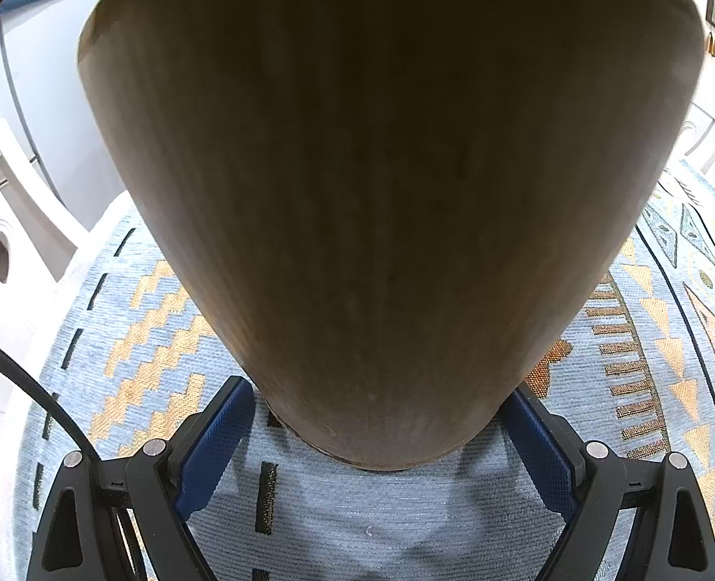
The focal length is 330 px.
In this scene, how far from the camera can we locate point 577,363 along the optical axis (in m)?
0.124

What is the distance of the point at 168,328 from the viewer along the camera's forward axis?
142 millimetres

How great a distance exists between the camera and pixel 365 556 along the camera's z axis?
85 millimetres

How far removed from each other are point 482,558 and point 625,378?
4.28 inches

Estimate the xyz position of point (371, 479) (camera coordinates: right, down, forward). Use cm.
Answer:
(0.4, 6.6, 10.1)

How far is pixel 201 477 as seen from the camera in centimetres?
7.3

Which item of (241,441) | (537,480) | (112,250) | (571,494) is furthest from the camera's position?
(112,250)

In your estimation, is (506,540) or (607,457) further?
(506,540)

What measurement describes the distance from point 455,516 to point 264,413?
0.082m

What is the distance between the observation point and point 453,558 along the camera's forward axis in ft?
0.267

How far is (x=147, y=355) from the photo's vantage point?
0.429 ft

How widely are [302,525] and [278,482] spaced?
0.059 ft

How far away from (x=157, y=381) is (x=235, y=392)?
0.054m

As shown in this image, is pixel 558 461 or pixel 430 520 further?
pixel 430 520

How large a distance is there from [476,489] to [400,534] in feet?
0.107

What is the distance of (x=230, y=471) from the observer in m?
0.101

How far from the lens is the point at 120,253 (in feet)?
0.577

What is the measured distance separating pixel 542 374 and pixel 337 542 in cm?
10.8

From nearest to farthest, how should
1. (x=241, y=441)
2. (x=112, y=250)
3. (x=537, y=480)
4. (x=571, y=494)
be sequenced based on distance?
(x=571, y=494)
(x=537, y=480)
(x=241, y=441)
(x=112, y=250)

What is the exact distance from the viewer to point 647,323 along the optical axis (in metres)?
0.132

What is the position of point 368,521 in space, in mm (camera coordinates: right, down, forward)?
(3, 81, 93)

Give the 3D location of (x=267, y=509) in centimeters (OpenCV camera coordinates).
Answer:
(-3.3, 7.7, 9.2)

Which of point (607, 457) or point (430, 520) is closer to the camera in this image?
point (607, 457)
